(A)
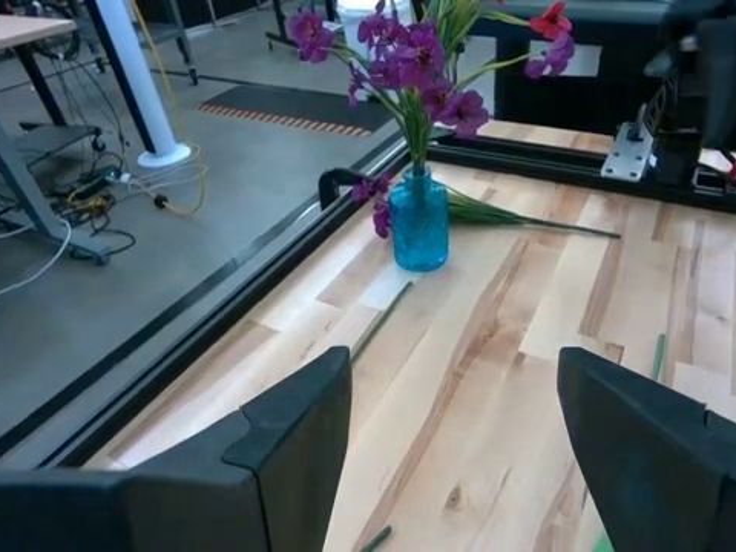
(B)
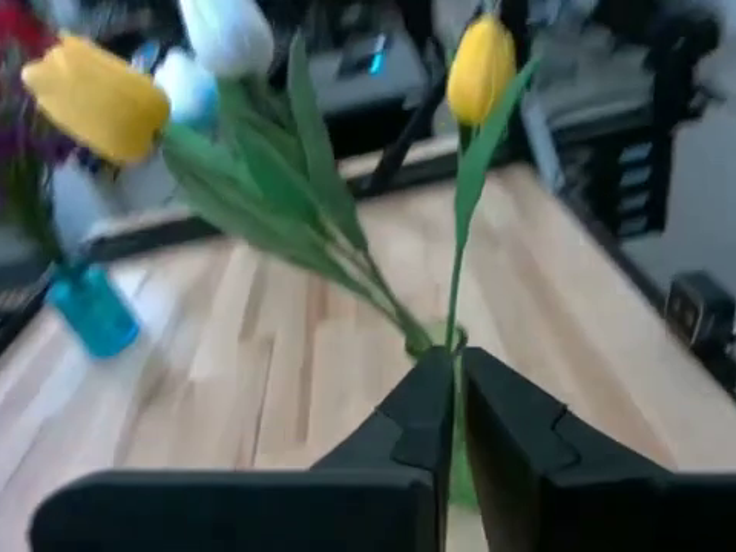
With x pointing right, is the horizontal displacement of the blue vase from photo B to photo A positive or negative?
positive
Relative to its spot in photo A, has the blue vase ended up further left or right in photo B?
left
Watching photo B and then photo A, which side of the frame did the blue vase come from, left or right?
left
